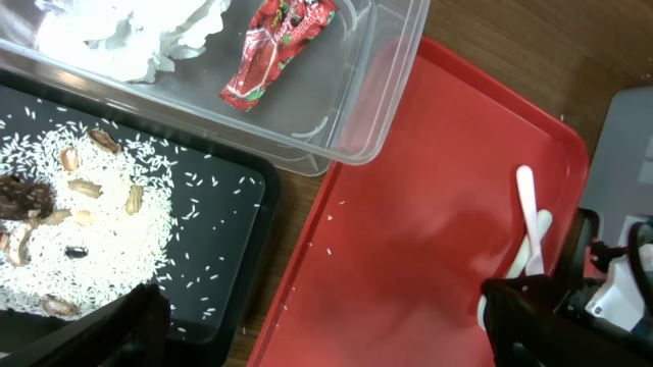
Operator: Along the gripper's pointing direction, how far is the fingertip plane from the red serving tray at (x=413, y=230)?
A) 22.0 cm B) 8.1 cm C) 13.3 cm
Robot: A
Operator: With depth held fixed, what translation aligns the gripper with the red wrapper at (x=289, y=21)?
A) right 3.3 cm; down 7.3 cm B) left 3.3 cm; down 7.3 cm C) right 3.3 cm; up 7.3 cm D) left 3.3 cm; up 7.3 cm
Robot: D
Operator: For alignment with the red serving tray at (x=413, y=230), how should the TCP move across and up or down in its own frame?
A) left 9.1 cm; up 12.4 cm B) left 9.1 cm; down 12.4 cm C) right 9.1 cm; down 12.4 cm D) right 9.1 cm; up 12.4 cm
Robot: C
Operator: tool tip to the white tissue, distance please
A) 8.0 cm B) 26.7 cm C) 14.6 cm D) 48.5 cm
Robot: B
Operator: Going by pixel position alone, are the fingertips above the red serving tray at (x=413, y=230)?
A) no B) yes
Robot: A
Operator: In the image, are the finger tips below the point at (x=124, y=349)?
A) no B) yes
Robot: A
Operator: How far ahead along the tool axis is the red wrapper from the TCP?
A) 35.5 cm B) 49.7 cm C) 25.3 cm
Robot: C
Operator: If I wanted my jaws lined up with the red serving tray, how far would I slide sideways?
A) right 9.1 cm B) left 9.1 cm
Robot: A
